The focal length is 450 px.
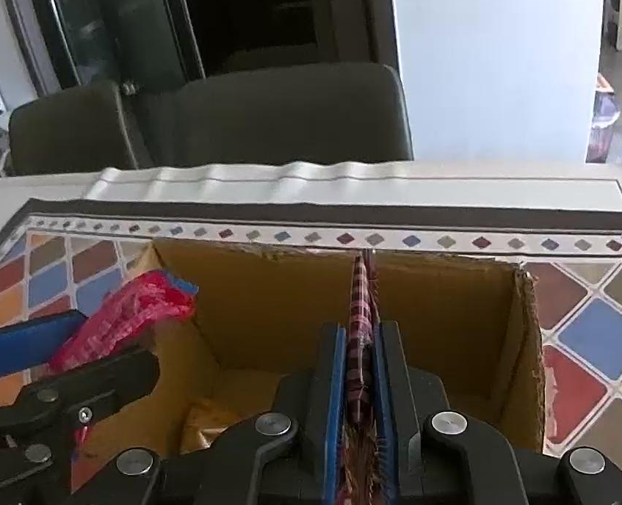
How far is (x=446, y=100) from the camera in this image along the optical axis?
124.9cm

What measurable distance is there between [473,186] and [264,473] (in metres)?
0.497

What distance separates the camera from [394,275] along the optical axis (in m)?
0.243

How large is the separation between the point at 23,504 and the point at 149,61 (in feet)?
5.892

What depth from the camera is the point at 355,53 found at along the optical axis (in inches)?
55.61

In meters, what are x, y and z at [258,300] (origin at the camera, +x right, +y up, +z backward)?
(-0.035, -0.031, -0.294)

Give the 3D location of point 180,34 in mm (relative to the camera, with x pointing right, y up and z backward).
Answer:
(-479, 752, -1421)

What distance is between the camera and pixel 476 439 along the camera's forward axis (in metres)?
0.074

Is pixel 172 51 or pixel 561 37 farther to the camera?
pixel 172 51

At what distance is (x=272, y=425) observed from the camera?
3.19 inches

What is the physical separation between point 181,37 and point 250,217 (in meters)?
1.192

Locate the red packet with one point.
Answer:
(124, 318)

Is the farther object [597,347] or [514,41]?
[514,41]

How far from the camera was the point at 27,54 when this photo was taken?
1539mm

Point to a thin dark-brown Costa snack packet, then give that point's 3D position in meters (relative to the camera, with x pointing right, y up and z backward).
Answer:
[363, 347], at (0.013, -0.025, -0.115)

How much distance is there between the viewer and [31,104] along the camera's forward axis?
83.9 centimetres

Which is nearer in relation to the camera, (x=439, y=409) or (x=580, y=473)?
(x=580, y=473)

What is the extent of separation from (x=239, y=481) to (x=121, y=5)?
1.822 metres

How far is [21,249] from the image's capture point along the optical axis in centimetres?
60.5
